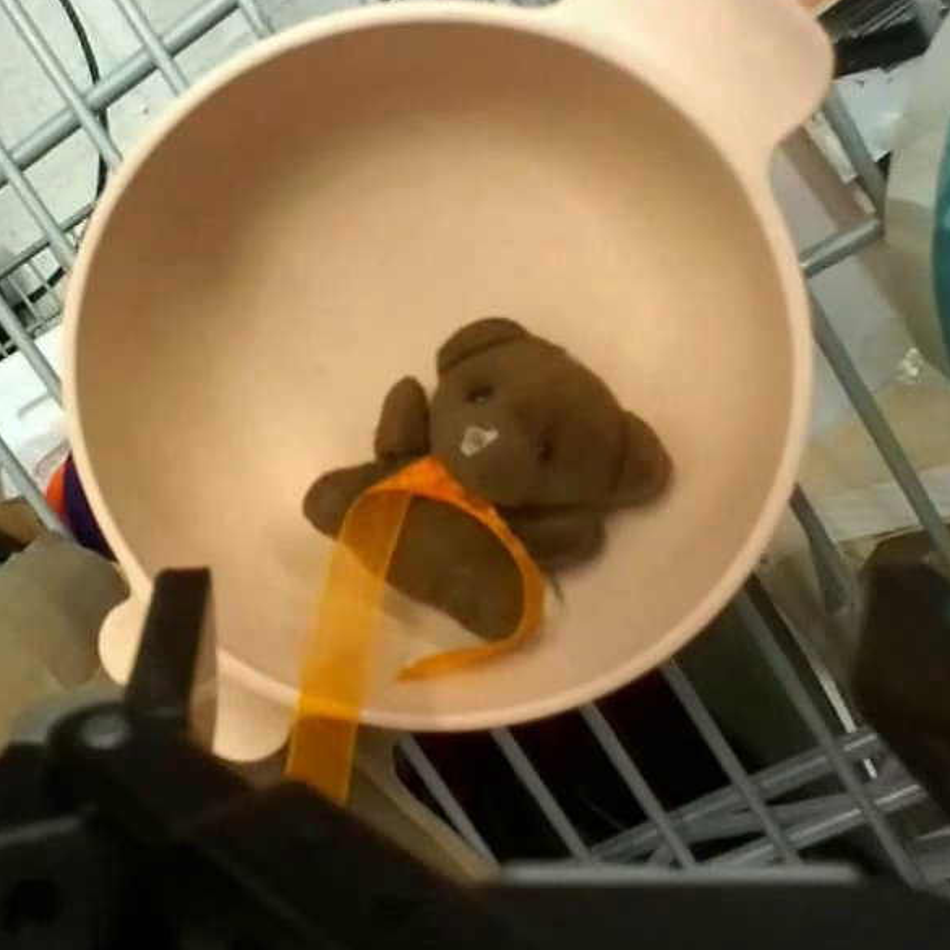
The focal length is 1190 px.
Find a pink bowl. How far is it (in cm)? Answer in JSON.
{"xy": [250, 229], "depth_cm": 21.1}
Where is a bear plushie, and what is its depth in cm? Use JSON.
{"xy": [532, 446], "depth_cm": 20.2}
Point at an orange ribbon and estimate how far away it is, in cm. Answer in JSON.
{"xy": [349, 600], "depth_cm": 21.0}
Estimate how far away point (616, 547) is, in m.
0.206
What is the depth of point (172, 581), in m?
0.149
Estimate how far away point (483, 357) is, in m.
0.210
